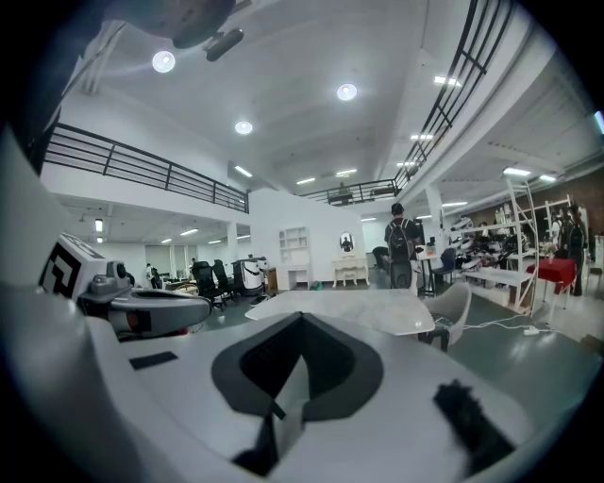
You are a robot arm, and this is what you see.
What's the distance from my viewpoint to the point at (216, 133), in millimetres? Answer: 4323 millimetres
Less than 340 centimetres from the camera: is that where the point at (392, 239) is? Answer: Yes
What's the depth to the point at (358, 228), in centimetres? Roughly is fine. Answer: 432 centimetres
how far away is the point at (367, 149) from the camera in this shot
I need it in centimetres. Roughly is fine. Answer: 637 centimetres
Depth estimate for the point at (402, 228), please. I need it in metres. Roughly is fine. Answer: 1.70 metres
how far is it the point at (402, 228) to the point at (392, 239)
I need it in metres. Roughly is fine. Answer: 0.21 metres
